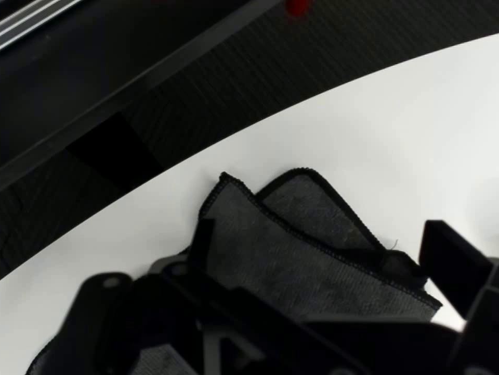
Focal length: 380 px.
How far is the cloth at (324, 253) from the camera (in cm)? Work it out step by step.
Real span ≈ 15.2 cm
Endpoints: (206, 198), (438, 307)
Span in the image = √((438 - 206)² + (307 - 198)²) = 256 px
Distance = focal length · real span / span in the image = 380 · 15.2 / 256 = 22.6 cm
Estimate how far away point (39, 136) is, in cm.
18.3
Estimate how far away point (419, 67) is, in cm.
29.4
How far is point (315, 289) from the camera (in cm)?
24.0
